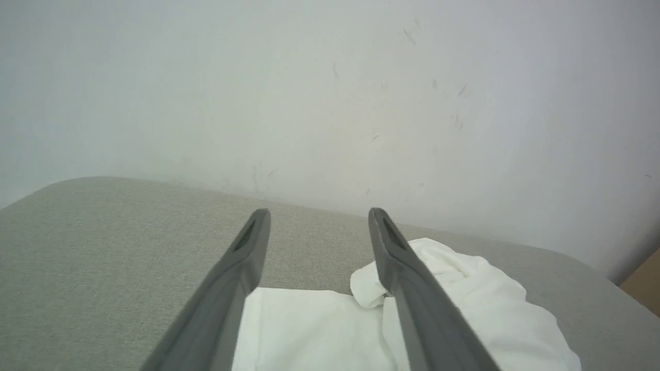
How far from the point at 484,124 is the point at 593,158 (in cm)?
36.2

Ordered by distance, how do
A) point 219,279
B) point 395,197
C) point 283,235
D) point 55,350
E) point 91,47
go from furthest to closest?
point 395,197
point 91,47
point 283,235
point 55,350
point 219,279

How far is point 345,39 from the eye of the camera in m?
0.465

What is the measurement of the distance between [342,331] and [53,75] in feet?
2.148

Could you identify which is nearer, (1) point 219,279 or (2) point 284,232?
(1) point 219,279

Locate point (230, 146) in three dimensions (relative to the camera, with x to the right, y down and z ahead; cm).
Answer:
(-20.4, -7.1, 53.7)

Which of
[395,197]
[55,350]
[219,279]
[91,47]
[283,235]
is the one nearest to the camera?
[219,279]

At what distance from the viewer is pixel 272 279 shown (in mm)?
270

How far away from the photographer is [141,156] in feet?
1.733

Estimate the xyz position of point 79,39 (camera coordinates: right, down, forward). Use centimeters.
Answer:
(-43.8, -25.1, 42.5)

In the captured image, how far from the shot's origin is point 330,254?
13.10 inches

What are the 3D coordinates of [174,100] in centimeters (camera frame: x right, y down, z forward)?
(-29.5, -15.5, 48.6)

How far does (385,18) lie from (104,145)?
60.8 centimetres

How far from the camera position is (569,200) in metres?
0.696

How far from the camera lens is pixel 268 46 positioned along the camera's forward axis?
18.13 inches

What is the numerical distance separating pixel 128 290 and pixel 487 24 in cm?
67.5

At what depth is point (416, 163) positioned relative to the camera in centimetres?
59.7

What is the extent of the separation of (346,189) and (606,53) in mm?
648

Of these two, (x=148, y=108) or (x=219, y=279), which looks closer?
(x=219, y=279)

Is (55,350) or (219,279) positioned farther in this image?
(55,350)

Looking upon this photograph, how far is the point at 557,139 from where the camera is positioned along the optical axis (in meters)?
0.601

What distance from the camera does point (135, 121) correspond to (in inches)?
19.55

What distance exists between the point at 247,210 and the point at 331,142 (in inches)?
9.55
